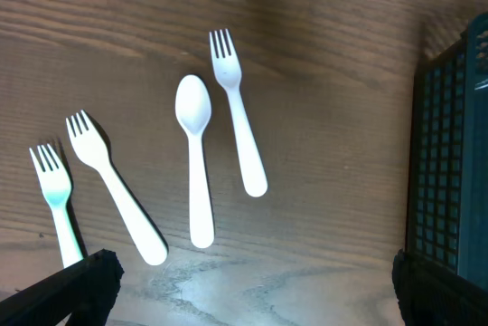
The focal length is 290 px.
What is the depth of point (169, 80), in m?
0.281
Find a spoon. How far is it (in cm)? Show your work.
Pixel: (192, 100)
Edge pixels: (192, 75), (196, 246)
Span in the image = √((196 − 192)² + (246 − 75)²) = 171 px
True span ≈ 16.1 cm
Distance = focal length × true span / span in the image = 290 × 16.1 / 171 = 27.3 cm
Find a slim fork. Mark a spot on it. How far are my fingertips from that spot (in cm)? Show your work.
Where the fingertips would meet: at (250, 267), depth ≈ 9.5 cm
Slim fork: at (224, 55), depth ≈ 28.1 cm
Forward = object depth − fingertip depth = 28.1 − 9.5 = 18.6 cm
Right of the fingertips ≈ -2.7 cm
Down from the fingertips ≈ -13.7 cm
Distance = √(forward² + right² + down²) = √(18.6² + (-2.7)² + (-13.7)²) = 23.3 cm
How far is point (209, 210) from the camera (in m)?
0.280
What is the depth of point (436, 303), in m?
0.073
